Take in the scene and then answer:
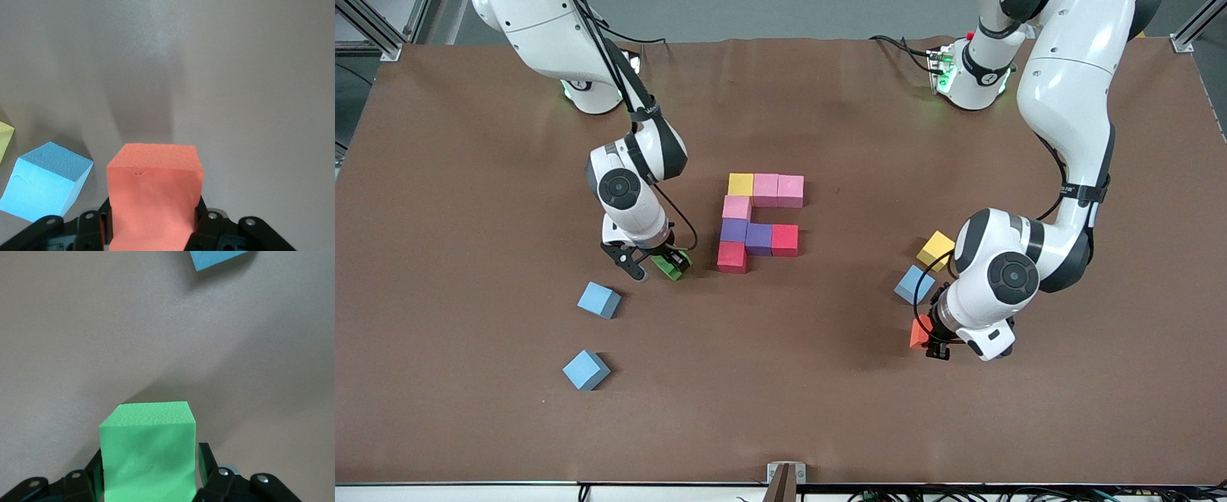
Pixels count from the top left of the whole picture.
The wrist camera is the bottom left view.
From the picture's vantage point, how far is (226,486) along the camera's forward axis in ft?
0.32

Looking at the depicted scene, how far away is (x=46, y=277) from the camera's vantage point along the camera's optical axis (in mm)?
171

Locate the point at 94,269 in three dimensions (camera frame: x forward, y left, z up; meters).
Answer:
(0.170, 0.062, 0.092)

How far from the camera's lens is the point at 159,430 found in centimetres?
12.5

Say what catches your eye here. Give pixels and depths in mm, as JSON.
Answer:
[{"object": "green block", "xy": [146, 444], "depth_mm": 125}]

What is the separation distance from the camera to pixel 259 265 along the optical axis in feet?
0.56

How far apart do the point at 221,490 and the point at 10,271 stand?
22.6cm

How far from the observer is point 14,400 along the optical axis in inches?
7.14

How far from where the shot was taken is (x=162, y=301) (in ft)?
0.57

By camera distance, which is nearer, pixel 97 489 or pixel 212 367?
pixel 97 489

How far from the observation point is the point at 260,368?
0.18m

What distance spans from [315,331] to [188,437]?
15.1 cm

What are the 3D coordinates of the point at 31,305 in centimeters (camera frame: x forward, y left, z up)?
(17.3, 11.8, 6.1)

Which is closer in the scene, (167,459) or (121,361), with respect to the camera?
(167,459)

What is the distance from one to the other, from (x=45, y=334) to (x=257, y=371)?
0.19 m

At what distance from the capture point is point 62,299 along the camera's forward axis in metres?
0.17

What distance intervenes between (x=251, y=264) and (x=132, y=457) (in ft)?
0.59
